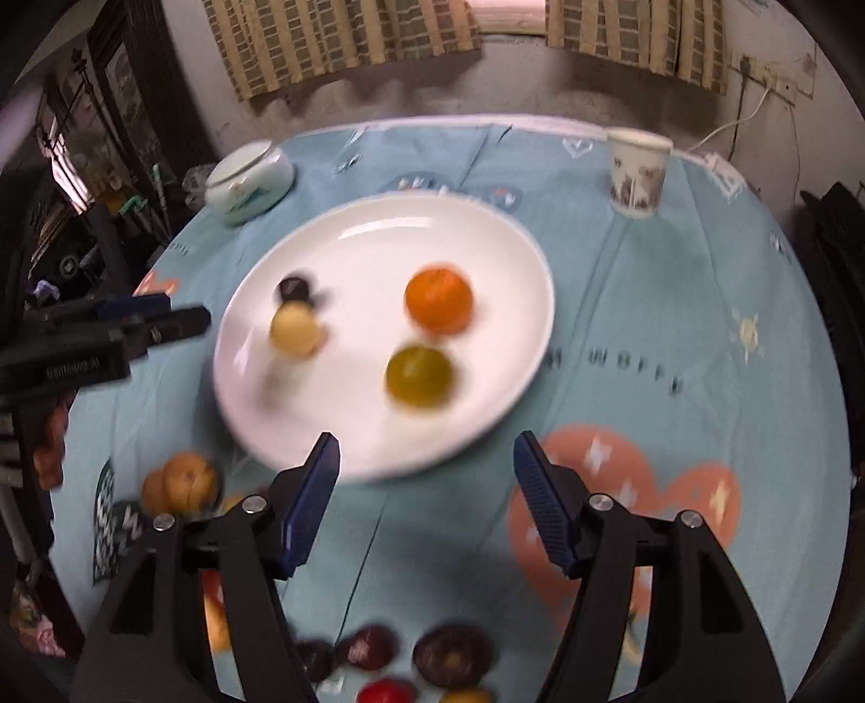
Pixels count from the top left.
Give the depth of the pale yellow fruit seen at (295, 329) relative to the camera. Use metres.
0.210
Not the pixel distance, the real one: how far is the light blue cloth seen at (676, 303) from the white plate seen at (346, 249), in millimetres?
290
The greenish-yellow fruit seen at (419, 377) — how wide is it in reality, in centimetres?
4.0
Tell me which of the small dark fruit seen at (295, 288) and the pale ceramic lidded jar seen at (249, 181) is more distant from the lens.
pale ceramic lidded jar
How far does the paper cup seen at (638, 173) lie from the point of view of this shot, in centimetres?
22.9
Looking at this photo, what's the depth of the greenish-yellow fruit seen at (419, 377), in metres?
0.181
